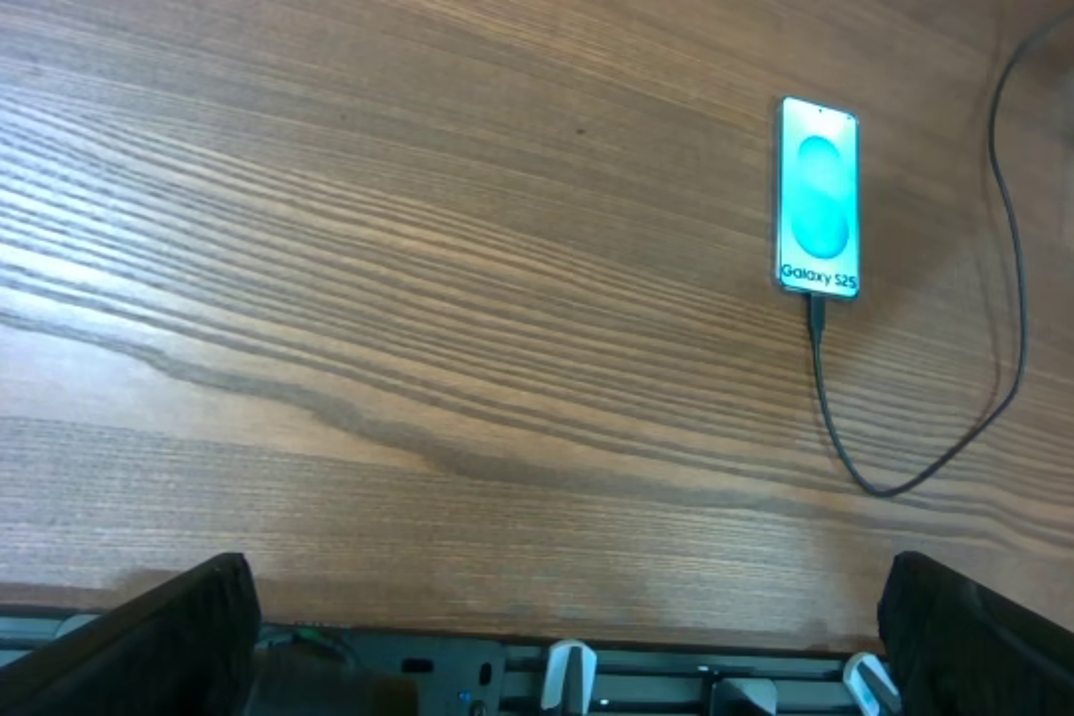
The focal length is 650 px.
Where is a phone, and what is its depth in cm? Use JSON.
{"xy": [818, 181], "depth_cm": 46.6}
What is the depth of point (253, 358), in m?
0.334
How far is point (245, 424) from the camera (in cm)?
33.0
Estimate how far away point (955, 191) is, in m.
0.520
